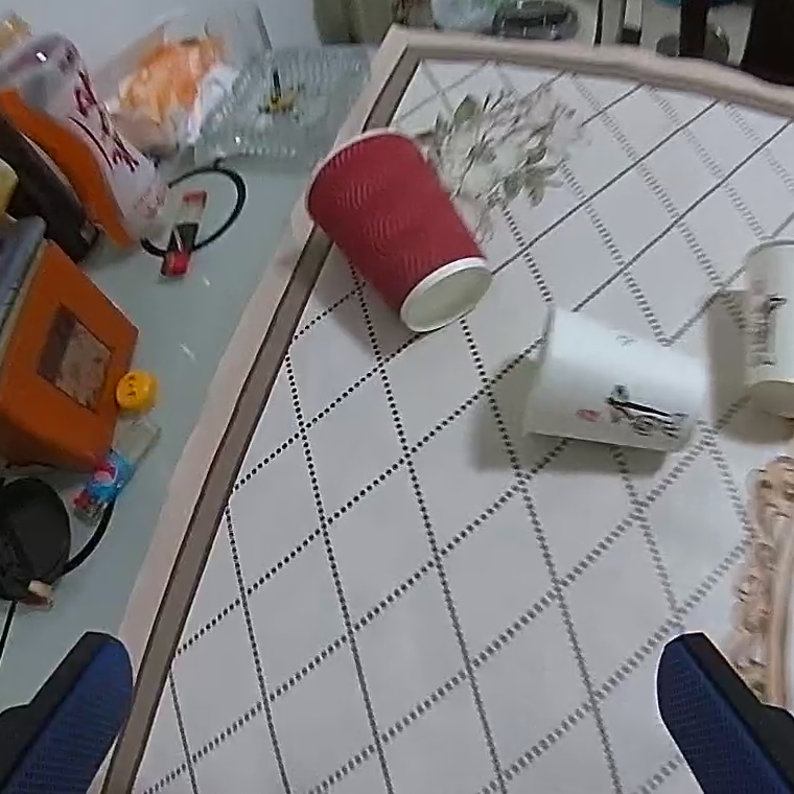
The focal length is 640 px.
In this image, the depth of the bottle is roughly 38.2cm.
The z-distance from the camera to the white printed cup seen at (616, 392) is 30.9cm.
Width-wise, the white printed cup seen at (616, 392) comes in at 5.8cm.
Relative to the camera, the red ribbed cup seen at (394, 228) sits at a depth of 36.5cm.
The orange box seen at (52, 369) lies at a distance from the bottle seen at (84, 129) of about 18.0cm.
